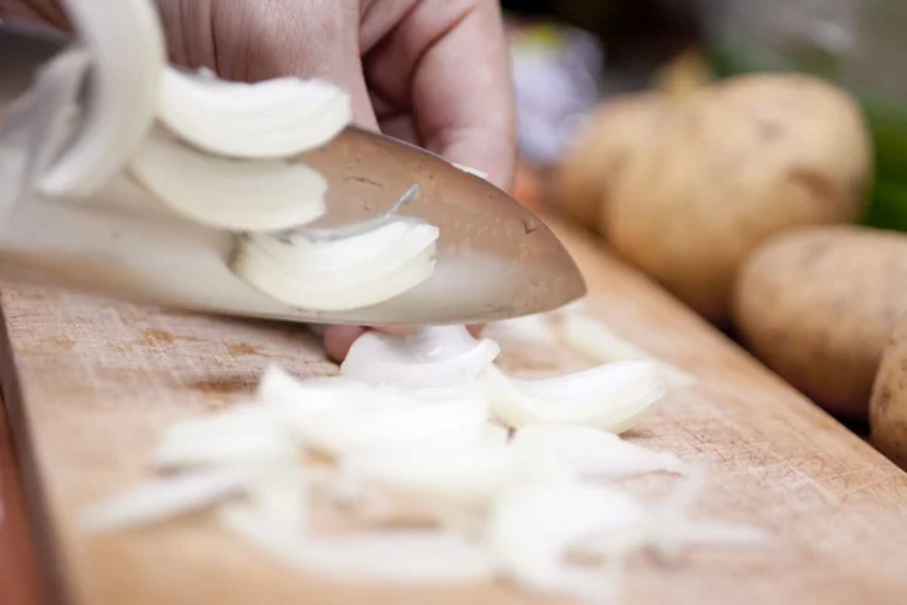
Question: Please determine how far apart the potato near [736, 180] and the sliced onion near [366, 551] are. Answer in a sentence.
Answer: The estimated distance from the sliced onion near [366, 551] to the potato near [736, 180] is 219 millimetres.

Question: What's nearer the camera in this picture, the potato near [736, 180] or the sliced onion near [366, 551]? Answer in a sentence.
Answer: Looking at the potato near [736, 180] and the sliced onion near [366, 551], the camera sits closer to the sliced onion.

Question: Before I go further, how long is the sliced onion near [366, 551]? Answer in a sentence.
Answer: Judging from the image, the sliced onion near [366, 551] is about 48 millimetres long.

